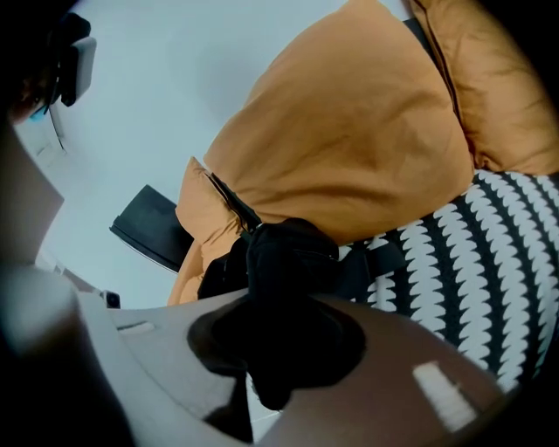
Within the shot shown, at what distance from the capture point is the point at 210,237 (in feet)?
1.673

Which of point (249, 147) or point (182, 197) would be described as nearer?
point (249, 147)

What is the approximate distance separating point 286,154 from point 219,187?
36.0cm

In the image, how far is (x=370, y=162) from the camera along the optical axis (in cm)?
14.7

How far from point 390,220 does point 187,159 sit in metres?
0.732

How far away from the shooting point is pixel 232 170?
0.873 ft

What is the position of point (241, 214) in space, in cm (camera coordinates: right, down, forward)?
(-15.3, -3.6, 49.6)

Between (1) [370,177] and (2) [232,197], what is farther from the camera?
(2) [232,197]

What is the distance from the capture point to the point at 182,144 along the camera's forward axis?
0.429m

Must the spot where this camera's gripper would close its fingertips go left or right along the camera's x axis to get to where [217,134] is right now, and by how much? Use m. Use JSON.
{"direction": "left", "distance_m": 0.219}

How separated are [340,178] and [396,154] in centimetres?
8.5

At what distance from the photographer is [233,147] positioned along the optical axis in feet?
0.747

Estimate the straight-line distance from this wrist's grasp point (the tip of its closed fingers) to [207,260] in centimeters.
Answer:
55.4

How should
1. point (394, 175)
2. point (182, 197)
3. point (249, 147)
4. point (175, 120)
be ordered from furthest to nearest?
1. point (182, 197)
2. point (175, 120)
3. point (249, 147)
4. point (394, 175)

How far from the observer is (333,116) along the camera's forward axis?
133 mm

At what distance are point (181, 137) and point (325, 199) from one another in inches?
23.65

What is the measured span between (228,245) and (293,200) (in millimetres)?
339

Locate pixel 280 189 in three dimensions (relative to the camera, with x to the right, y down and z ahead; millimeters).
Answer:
(-1, -61, 235)

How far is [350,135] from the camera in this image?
139mm

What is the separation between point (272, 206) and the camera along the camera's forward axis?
0.274 m

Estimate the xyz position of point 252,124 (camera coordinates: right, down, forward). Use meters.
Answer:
(-0.045, -0.158, 0.179)

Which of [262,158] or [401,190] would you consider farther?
[262,158]

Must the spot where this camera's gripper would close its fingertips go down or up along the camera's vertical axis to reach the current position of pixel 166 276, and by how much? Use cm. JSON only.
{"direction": "down", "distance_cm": 46.2}

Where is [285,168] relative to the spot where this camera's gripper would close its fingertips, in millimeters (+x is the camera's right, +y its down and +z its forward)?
(13, -143, 99)

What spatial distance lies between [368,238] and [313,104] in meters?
0.227

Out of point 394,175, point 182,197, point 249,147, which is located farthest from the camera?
point 182,197

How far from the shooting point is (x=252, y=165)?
230 millimetres
